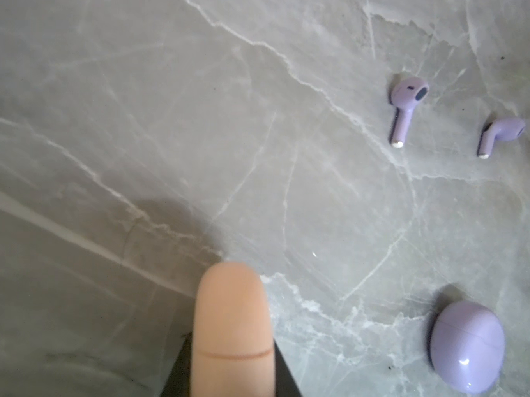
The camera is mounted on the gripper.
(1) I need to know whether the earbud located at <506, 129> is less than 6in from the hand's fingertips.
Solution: no
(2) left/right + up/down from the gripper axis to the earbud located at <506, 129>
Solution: You'd move 7.3in to the right and 1.9in up.
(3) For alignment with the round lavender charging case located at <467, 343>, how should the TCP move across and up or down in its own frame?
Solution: It's 5.3in to the right and 1.8in down.
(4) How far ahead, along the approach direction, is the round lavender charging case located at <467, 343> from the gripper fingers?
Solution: Estimated 1.4in.
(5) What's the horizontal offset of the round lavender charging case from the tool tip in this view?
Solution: It comes to 5.3in to the right.
